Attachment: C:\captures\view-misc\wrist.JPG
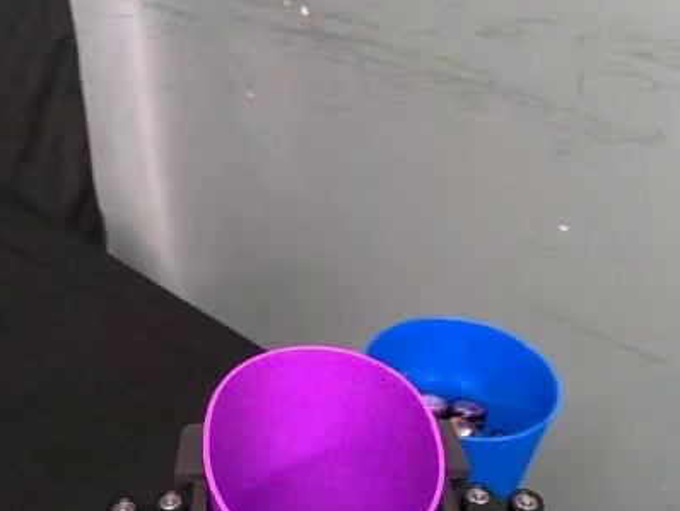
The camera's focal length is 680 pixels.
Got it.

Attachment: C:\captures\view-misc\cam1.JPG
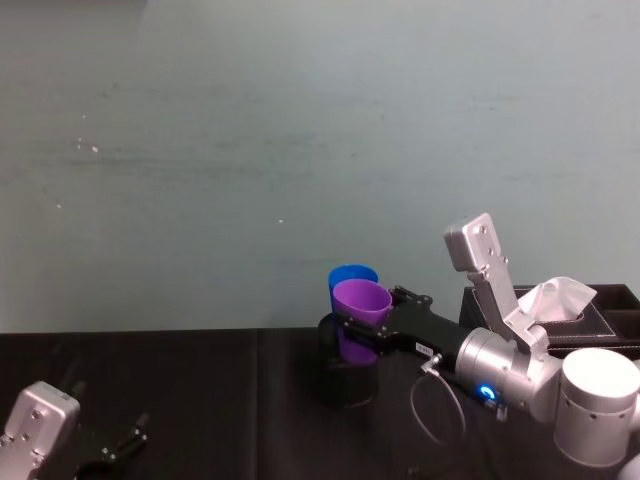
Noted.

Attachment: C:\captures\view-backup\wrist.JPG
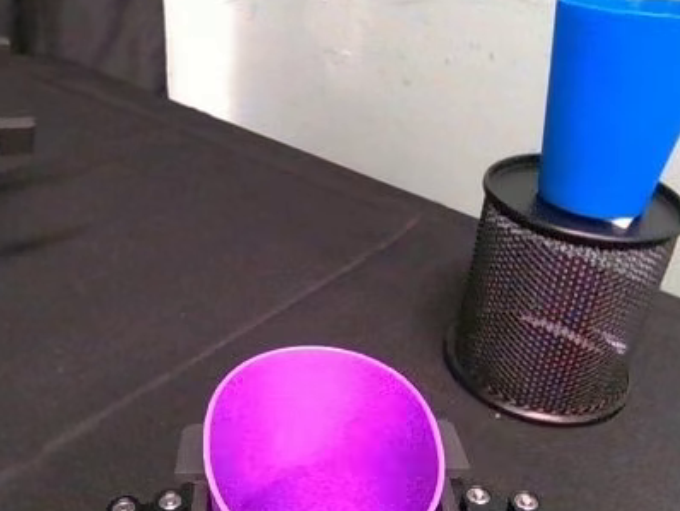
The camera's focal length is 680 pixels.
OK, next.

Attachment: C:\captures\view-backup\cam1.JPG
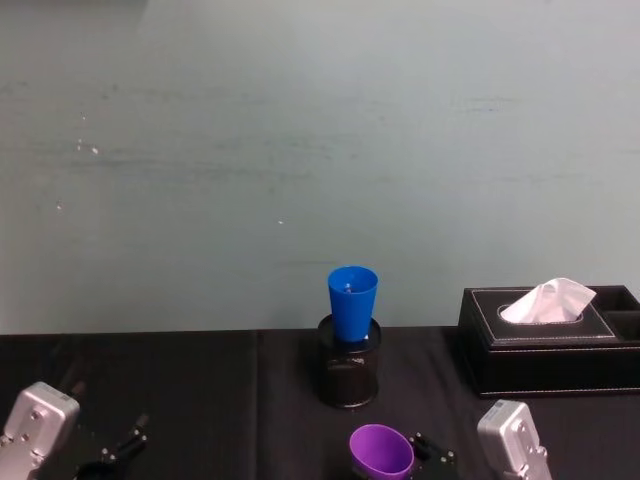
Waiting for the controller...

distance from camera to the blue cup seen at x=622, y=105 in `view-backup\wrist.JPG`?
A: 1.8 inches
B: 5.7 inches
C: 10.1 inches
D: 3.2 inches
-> C
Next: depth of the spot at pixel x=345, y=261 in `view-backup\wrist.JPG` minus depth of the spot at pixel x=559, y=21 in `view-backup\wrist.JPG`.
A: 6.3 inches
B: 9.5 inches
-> A
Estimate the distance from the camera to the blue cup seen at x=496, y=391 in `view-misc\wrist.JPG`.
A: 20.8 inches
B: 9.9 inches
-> B
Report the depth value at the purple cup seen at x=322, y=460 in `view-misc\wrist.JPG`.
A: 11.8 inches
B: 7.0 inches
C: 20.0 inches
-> B
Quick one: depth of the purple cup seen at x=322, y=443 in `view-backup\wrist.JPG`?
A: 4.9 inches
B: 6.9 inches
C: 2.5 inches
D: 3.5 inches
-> B
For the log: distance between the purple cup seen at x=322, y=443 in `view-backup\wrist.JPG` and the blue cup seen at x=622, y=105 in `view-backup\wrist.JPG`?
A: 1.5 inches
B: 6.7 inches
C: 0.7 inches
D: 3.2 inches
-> B
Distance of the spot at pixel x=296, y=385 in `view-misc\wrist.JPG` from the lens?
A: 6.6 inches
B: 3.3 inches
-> A
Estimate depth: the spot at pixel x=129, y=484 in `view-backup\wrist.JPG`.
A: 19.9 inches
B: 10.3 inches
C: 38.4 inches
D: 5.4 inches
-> B
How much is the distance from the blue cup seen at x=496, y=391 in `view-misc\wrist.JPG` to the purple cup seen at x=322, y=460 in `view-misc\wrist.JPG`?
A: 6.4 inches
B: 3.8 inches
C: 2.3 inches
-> B
